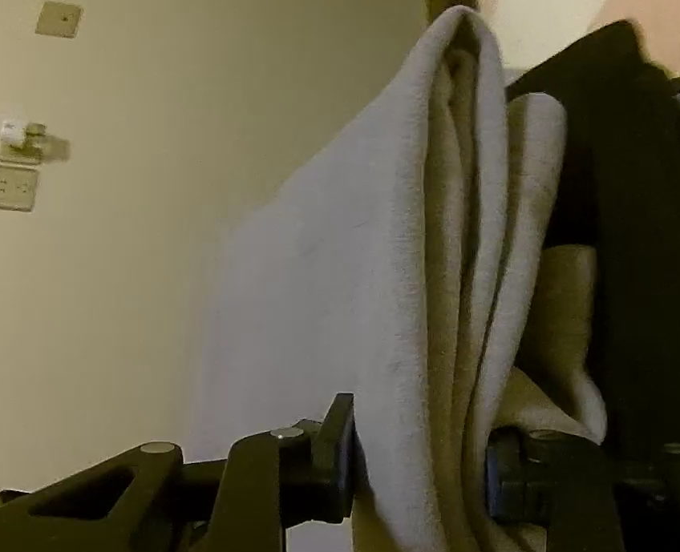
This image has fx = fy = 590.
From where the camera stands, is the point at <537, 53> or the point at <440, 300> closer?
The point at <440, 300>.
From where the camera stands, is the point at <24, 196> or the point at <252, 185> closer?
The point at <24, 196>.
From where the camera stands, is the point at <163, 462> or the point at <147, 10> closer?
The point at <163, 462>.
Is the point at <81, 86> more distant from the camera than 900 millimeters?
yep
Give an estimate of the distance between the point at <537, 53> and the point at <81, 86>. [mm]
1061 millimeters
